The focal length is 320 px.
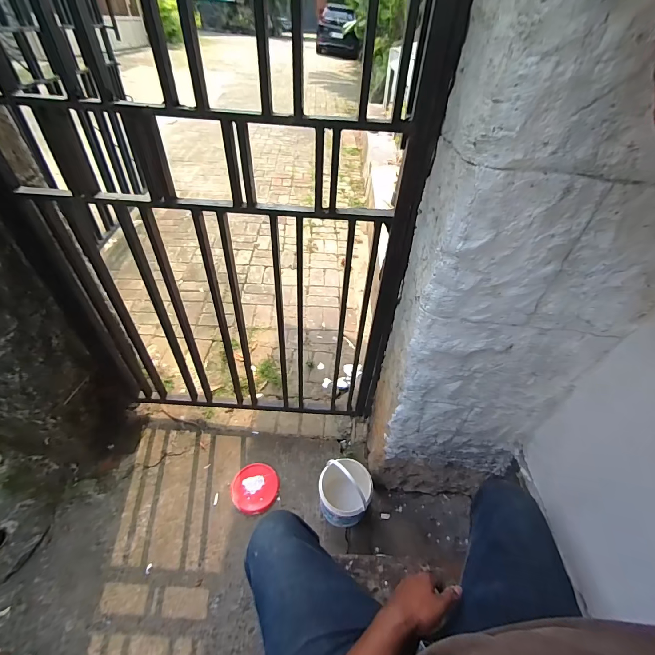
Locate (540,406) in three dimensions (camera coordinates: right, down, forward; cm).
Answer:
(58.1, 21.7, 87.7)

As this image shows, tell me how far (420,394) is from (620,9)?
0.745 meters

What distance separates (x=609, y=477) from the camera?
725 millimetres

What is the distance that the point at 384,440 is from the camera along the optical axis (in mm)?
1078

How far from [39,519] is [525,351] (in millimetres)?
1707

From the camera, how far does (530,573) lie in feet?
1.877

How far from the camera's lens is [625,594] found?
2.248 feet

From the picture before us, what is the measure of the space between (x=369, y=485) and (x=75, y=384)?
1102 mm

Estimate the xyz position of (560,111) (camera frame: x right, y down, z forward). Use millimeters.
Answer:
(316, -294, 436)

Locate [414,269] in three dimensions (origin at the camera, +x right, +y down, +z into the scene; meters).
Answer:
(0.222, -0.146, 0.817)

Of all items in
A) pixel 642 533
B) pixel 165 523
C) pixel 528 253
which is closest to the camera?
pixel 528 253

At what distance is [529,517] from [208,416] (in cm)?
127.6

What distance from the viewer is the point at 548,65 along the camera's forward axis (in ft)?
1.332

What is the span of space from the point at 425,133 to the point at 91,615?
1671 millimetres

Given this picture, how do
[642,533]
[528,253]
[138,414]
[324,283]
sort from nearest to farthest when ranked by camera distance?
[528,253] < [642,533] < [138,414] < [324,283]

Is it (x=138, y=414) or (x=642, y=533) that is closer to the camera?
(x=642, y=533)

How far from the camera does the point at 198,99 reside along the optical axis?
64.7 cm

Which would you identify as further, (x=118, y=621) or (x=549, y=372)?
(x=118, y=621)

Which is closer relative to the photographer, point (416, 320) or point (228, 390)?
point (416, 320)

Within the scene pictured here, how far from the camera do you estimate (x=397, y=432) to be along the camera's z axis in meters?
1.023

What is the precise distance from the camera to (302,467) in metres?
1.360

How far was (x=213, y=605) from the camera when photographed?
1047mm

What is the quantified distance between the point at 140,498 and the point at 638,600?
4.928 feet
